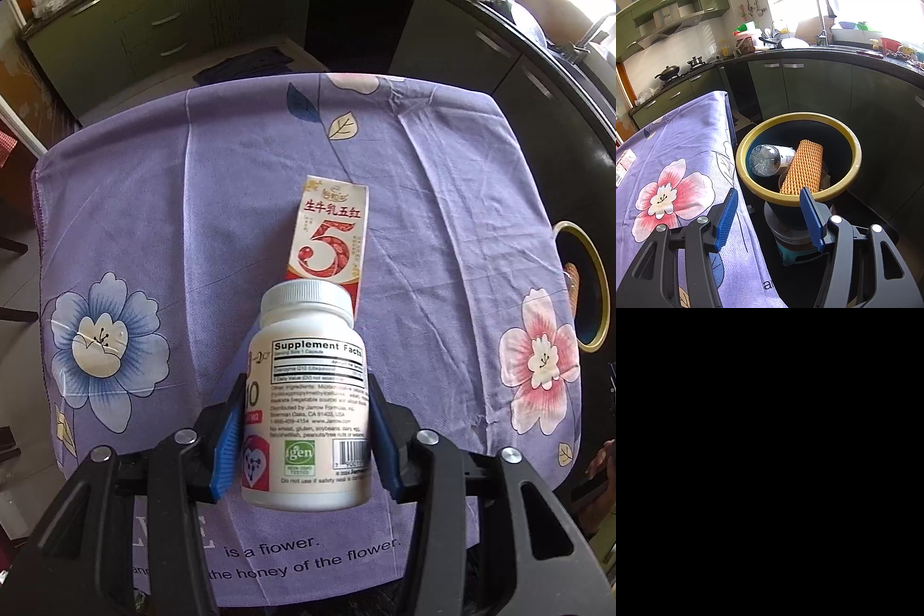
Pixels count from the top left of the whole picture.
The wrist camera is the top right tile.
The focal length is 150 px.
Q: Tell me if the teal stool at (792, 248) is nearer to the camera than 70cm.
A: yes
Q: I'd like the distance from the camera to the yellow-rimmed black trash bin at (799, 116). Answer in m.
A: approx. 0.335m
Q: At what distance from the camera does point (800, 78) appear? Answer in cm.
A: approx. 62.4cm
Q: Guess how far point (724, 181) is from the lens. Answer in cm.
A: approx. 19.1cm
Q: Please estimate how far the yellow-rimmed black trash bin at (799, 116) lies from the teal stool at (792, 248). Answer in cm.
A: approx. 41.1cm
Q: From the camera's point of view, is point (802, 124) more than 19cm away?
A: yes
